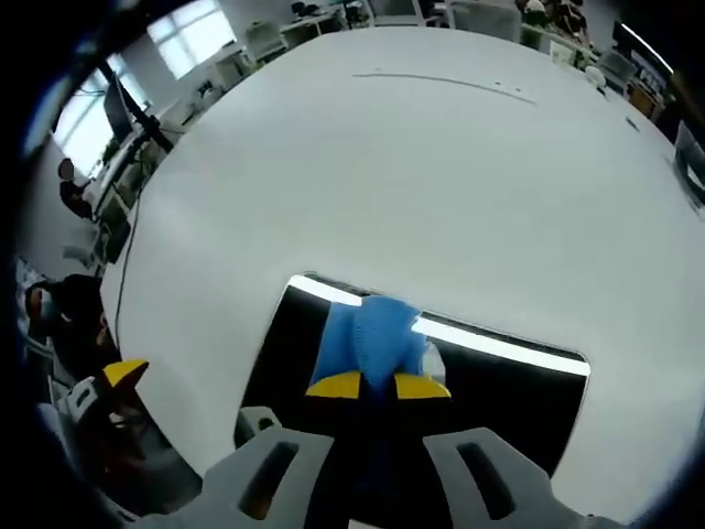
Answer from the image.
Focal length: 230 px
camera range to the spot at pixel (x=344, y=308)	12.8 cm
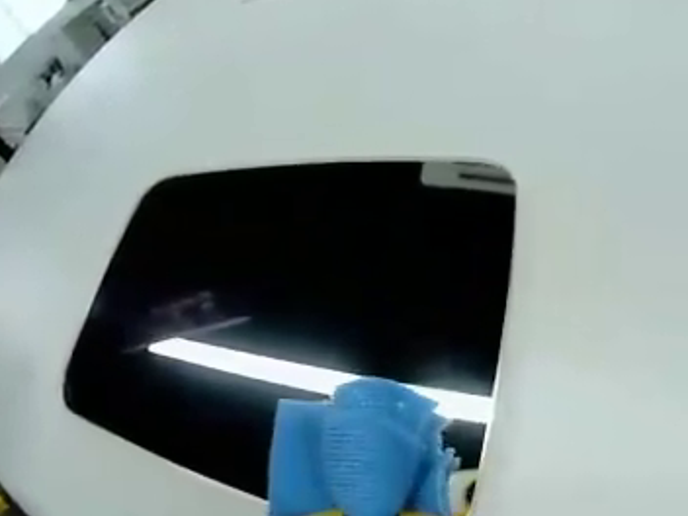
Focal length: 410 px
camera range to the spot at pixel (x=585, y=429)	11.4 cm
